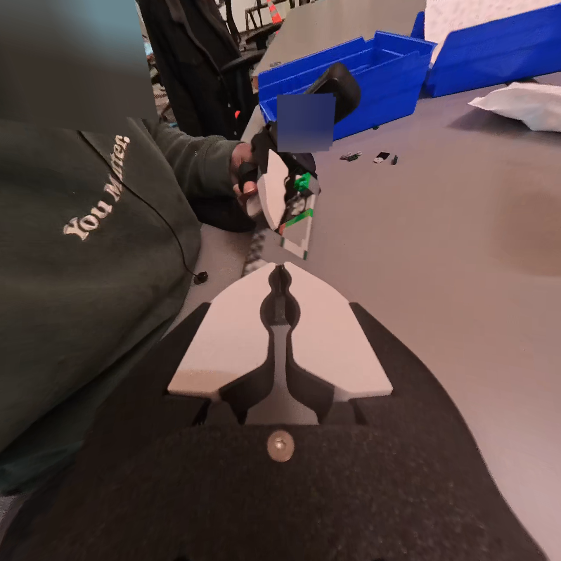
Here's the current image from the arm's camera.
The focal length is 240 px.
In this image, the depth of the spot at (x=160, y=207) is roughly 29.7 cm.
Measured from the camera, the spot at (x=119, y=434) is 5.5 cm away.
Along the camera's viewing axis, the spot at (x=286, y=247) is 18.6 cm out.
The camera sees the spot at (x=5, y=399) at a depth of 16.1 cm.
